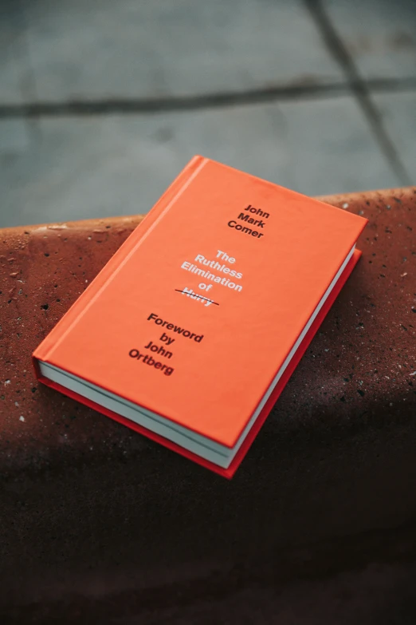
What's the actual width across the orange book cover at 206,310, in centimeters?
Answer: approx. 14.0 cm
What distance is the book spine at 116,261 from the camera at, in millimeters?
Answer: approx. 660 mm
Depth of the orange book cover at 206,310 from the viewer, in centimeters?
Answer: approx. 62.8 cm
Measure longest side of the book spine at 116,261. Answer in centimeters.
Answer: approx. 18.2 cm
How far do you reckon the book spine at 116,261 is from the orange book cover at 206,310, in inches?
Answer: approx. 3.0 in
